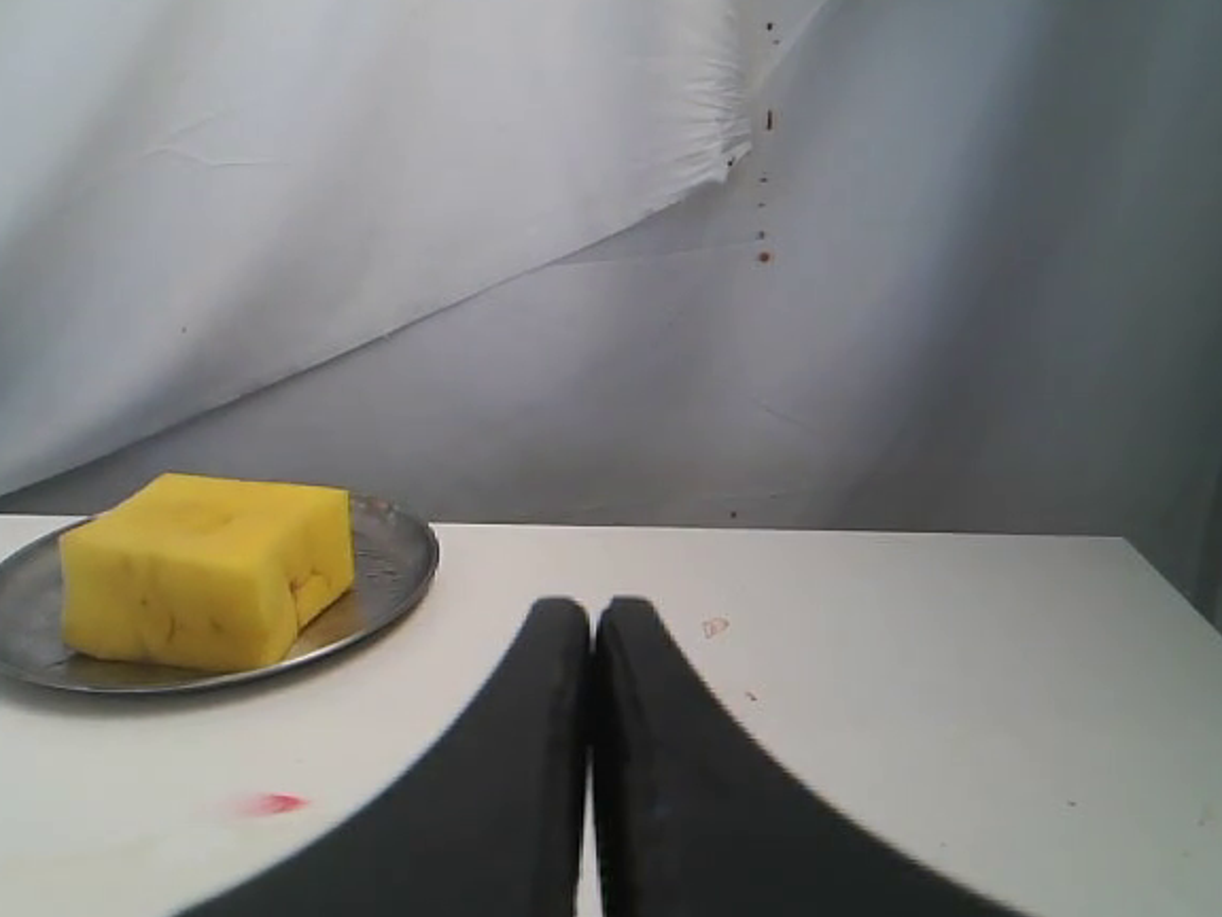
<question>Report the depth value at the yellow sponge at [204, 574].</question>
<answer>53.7 cm</answer>
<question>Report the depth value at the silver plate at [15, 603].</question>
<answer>61.1 cm</answer>
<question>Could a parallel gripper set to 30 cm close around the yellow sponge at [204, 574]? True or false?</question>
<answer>true</answer>
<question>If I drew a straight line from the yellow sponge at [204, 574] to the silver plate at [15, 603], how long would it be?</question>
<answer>15.6 cm</answer>
